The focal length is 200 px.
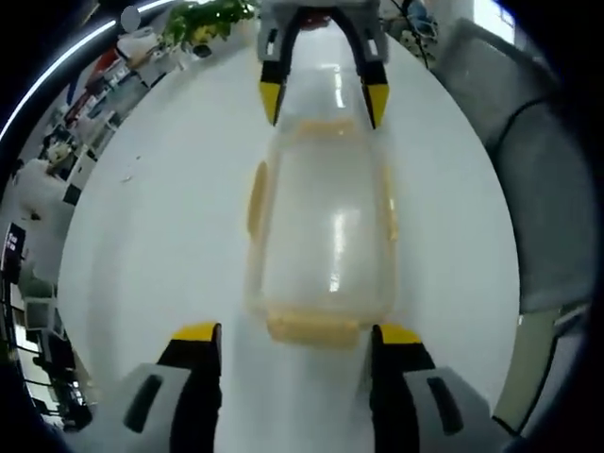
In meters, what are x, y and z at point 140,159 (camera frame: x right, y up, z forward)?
(-0.328, 0.153, 0.294)

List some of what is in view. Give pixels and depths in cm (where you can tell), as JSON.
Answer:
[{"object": "white table", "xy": [151, 237], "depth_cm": 20.2}, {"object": "green plant", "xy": [203, 19]}, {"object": "clear plastic food container", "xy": [325, 226]}]

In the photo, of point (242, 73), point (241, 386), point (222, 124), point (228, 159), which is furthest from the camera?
point (242, 73)

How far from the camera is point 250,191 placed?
0.609ft

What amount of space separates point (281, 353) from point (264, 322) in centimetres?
2.8

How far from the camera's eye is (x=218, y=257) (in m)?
0.17

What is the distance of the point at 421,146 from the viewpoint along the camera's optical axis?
0.16m

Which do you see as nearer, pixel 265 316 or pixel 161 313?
pixel 265 316

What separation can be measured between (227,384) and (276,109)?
0.833 ft

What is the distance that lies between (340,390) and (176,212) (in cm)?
24.0

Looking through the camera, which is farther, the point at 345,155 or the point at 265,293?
the point at 345,155

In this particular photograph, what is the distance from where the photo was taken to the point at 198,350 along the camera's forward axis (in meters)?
0.07

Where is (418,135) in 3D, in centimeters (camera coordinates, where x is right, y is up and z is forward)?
(13.2, 10.8, 16.9)

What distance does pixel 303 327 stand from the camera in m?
0.13

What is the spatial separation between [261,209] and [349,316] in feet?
0.38

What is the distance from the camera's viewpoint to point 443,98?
18.4 centimetres

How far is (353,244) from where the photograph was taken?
146 millimetres

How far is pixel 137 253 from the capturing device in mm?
201
